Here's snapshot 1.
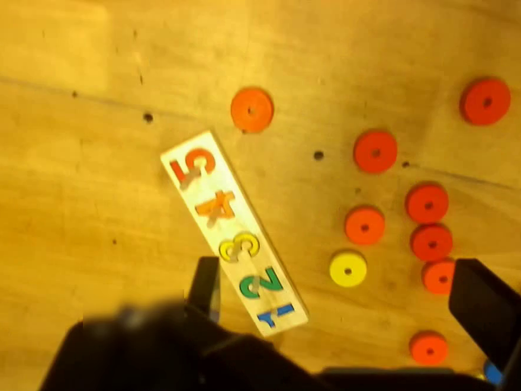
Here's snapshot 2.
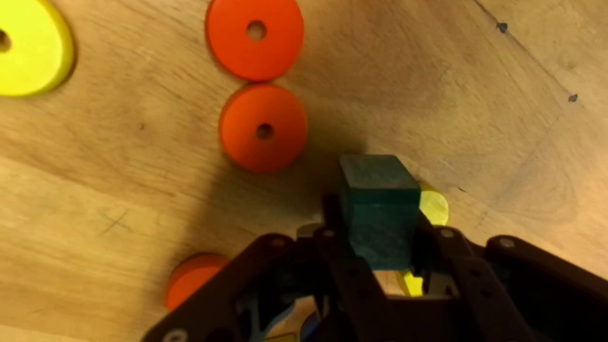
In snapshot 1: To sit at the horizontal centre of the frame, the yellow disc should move left.
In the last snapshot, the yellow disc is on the left.
